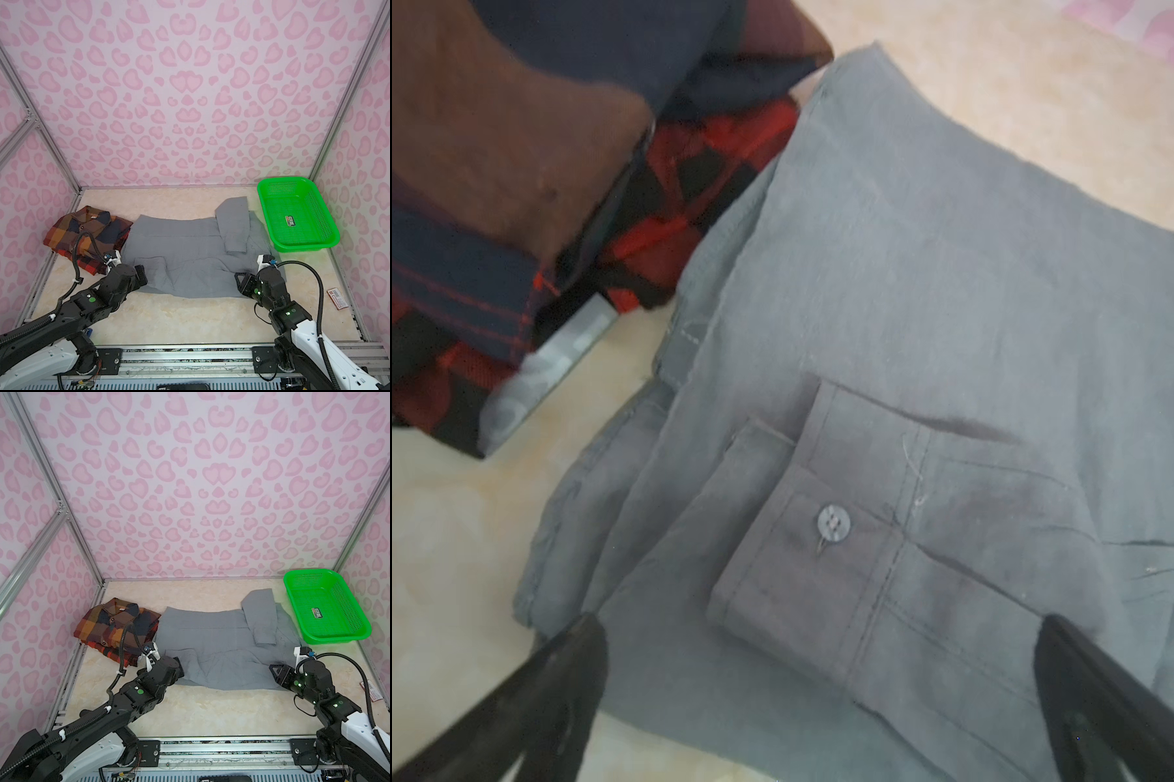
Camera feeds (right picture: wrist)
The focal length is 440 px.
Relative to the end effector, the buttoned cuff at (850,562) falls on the right.
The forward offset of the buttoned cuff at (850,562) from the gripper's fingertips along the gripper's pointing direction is 0.058 m.
